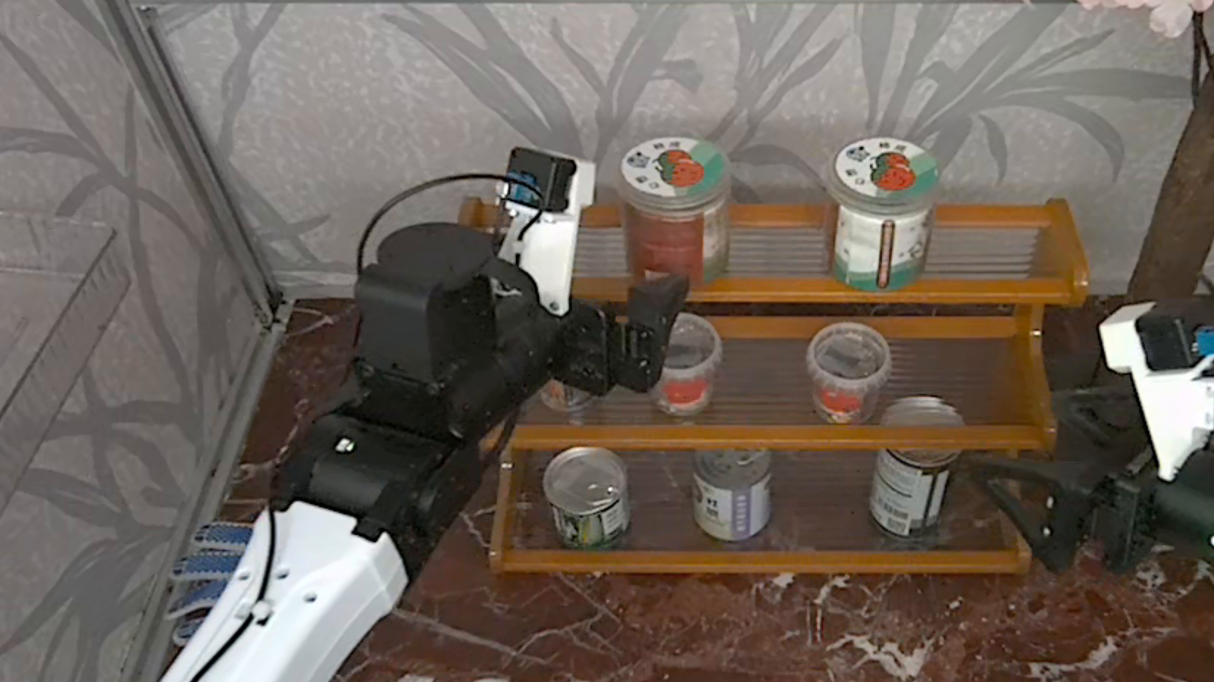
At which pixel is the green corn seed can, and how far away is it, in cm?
(584, 485), 97.4 cm
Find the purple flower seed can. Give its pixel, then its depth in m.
(732, 488), 0.957 m
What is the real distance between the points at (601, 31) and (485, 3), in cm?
11.0
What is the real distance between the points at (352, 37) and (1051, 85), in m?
0.69
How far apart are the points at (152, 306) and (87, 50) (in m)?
0.24
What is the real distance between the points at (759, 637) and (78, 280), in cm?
60.1
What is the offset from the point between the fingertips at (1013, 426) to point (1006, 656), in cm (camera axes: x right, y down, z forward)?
6.6, 21.3, 27.8
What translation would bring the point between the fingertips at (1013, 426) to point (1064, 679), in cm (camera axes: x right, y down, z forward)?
11.4, 23.0, 26.6
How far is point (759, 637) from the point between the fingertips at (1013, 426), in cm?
38.4
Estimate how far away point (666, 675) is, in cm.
94.1
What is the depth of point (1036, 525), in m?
0.62
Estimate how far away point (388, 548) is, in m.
0.51
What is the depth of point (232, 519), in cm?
104.1
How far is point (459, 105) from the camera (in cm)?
108.9
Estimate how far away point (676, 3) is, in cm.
100.8
